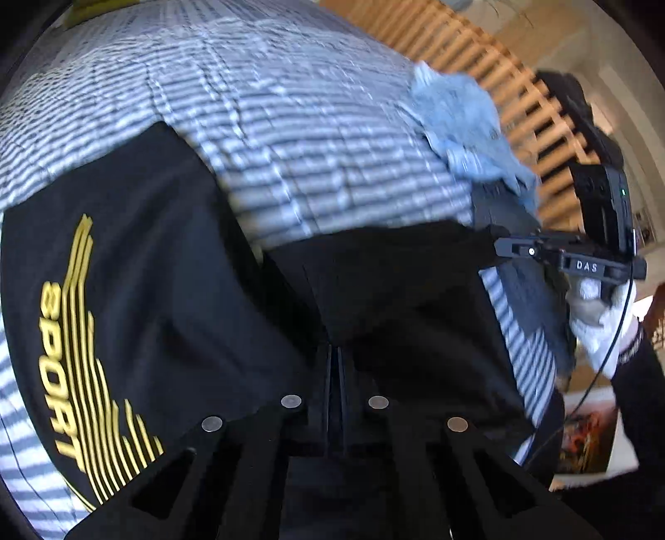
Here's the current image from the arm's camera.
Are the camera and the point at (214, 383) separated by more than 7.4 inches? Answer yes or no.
no
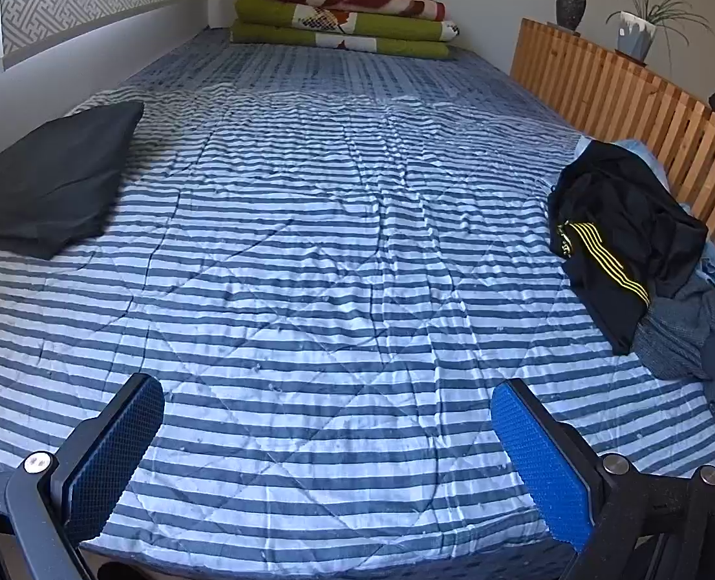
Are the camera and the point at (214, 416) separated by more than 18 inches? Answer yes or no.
no
